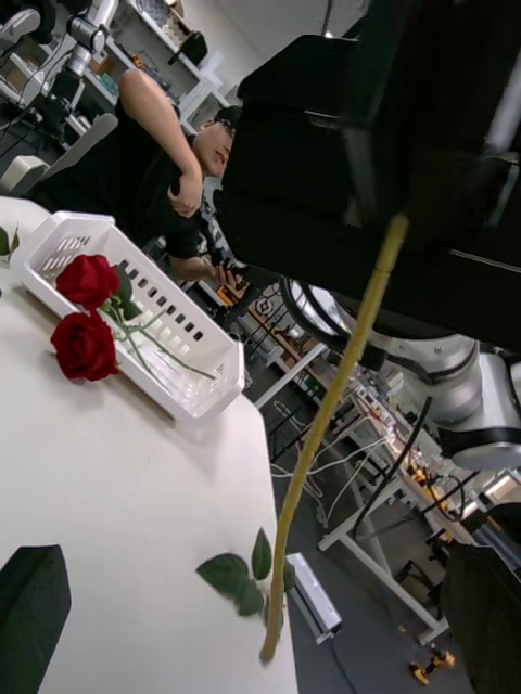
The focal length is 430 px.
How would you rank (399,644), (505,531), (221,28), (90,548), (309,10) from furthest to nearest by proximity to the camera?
(221,28) → (309,10) → (505,531) → (399,644) → (90,548)

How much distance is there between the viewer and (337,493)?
11.498ft

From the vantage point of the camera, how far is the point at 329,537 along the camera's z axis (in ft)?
8.925

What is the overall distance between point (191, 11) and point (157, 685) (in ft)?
19.748

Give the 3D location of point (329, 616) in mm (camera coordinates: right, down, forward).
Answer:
(336, 1273, 1991)

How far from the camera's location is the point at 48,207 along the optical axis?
1.359 metres

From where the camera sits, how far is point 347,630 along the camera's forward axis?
7.258 feet

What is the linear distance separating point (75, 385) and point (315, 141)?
49.0cm

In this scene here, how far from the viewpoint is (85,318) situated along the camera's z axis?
542mm

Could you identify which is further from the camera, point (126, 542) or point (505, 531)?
point (505, 531)

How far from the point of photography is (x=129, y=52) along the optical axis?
4785 mm

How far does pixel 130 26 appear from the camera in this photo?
471.7 cm

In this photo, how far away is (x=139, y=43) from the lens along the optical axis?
476.9cm

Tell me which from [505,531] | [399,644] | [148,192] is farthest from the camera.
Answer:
[505,531]

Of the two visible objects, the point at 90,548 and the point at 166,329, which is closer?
the point at 90,548

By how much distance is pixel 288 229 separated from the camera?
129 millimetres

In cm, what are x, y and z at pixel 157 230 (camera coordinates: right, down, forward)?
(-35.2, -41.3, 149.6)

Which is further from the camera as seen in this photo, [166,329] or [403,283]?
[166,329]

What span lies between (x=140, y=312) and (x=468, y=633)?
2.292 ft

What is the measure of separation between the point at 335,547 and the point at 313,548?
0.359 m

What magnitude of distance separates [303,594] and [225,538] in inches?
69.71

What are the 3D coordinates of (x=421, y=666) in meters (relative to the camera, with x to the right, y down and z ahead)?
(0.975, 1.906, 2.509)

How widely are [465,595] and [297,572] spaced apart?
2.252 m
